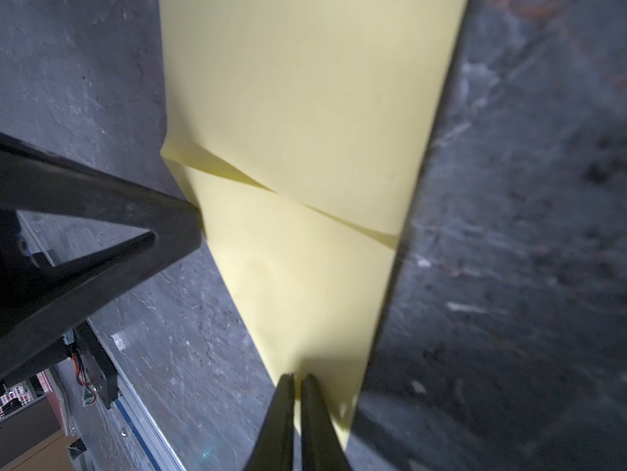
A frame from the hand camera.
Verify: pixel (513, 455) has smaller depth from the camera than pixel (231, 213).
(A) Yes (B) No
(A) Yes
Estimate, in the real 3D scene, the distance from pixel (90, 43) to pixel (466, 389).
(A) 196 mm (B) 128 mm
(A) 196 mm
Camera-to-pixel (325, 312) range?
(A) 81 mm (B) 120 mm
(A) 81 mm
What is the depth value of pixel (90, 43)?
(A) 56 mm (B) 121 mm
(B) 121 mm
